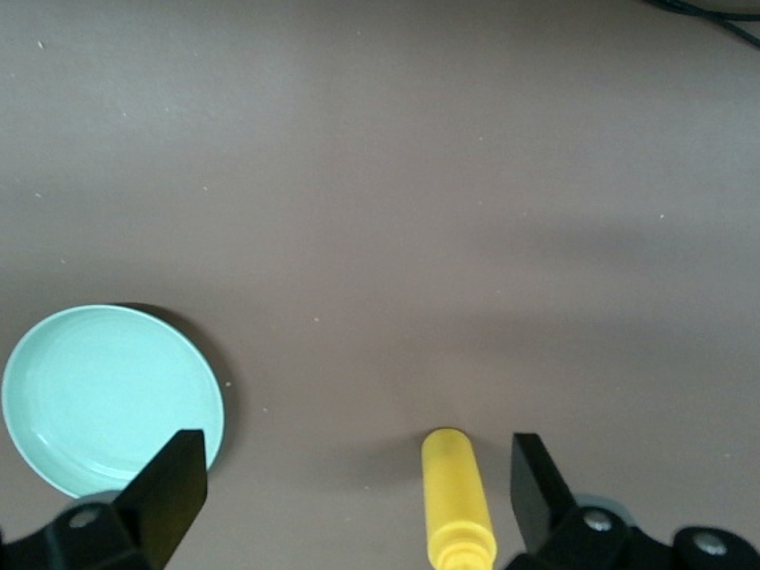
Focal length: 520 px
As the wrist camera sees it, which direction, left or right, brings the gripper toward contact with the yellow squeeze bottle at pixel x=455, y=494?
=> right
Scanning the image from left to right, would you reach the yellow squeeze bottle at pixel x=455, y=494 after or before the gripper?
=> after
